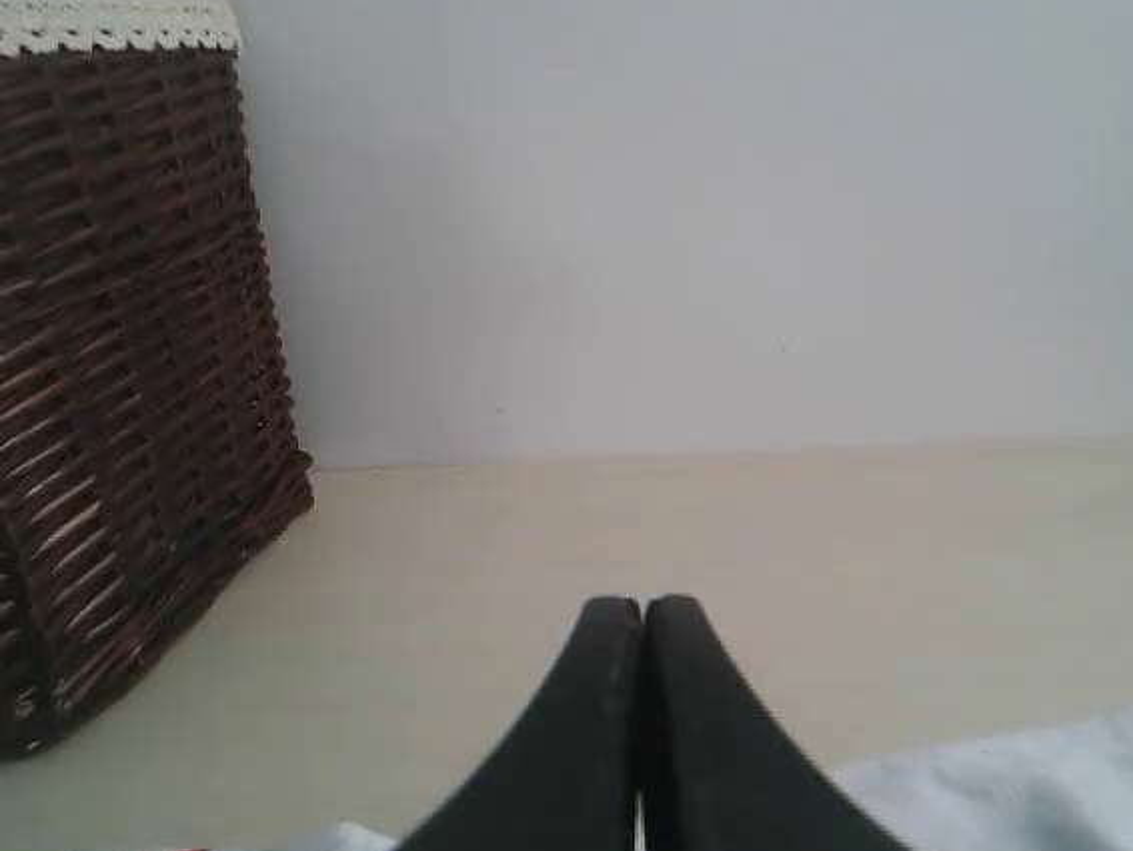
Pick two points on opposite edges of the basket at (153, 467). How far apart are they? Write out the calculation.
Real size ≈ 32.3 cm
Opposite edges: (155, 51), (155, 661)
Size in pixels = 661 - 51 = 610 px
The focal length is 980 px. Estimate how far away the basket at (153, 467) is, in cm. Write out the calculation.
Depth = focal length * real size / size in pixels = 980 * 32.3 / 610 = 51.9 cm
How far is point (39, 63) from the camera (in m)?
0.441
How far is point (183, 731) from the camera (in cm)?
48.0
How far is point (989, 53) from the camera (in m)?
0.615
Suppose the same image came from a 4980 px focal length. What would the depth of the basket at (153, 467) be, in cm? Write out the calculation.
Depth = focal length * real size / size in pixels = 4980 * 32.3 / 610 = 263.7 cm
